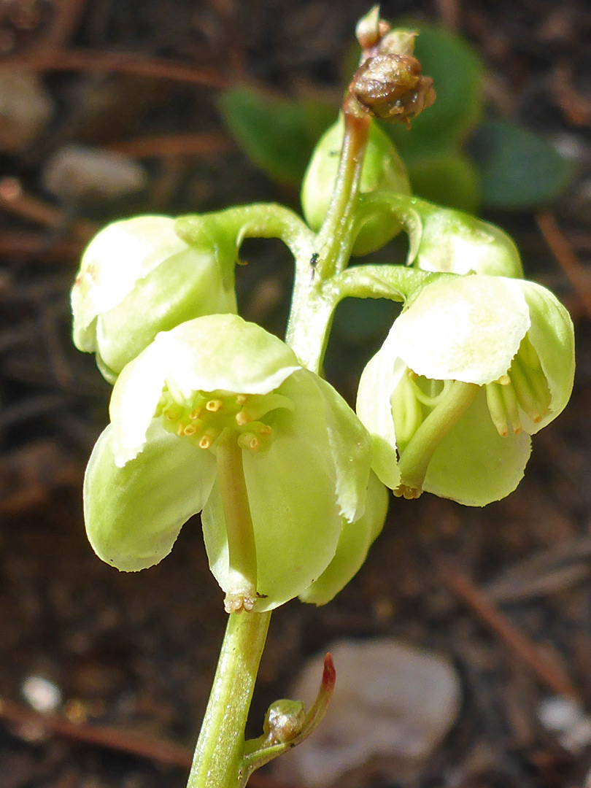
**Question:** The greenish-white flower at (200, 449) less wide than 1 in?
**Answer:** yep

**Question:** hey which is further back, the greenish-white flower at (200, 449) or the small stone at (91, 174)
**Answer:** The small stone is the farther one.

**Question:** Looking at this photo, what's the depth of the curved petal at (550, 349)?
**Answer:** It's about 2.2 in away.

